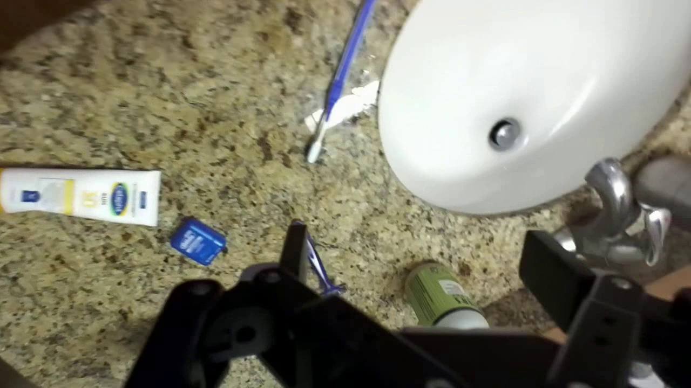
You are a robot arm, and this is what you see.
width (the small blue box at 198,241)	5.4 centimetres
the sink at 459,108 distance to camera	46.8 centimetres
deeper object, the white tube at 81,195 vs the metal cup at 669,183	the metal cup
the toothbrush at 345,67/the razor at 316,262 closer to camera	the toothbrush
